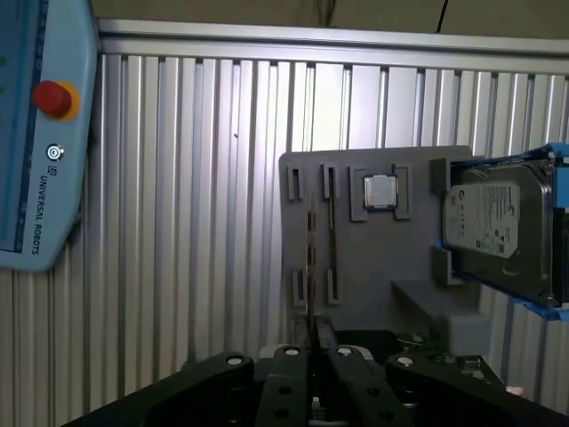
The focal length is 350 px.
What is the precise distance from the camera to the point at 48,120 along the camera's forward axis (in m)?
0.34

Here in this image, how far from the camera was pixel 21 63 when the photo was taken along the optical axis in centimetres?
33.6

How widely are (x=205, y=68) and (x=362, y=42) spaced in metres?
0.17

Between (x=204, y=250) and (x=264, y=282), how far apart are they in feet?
0.24

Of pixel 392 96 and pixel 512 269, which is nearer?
pixel 512 269

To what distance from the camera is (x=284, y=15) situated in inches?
17.57

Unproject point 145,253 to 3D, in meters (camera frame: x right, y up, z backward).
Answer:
(-0.153, -0.039, -0.383)

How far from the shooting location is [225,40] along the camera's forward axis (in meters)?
0.37

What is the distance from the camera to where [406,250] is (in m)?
0.38

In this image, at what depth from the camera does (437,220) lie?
1.232 ft

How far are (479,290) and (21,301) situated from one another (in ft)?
1.67

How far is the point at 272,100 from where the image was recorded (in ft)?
1.23

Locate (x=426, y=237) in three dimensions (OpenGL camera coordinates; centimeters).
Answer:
(15.2, -2.1, -37.7)

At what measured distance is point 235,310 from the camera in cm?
38.8

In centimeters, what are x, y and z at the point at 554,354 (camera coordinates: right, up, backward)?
(30.5, -15.5, -39.4)

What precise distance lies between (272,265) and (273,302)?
1.60 inches

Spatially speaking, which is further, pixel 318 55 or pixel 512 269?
pixel 318 55

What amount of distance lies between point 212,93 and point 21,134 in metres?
0.19

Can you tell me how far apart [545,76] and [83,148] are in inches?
19.16

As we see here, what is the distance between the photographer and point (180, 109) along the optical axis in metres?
0.38
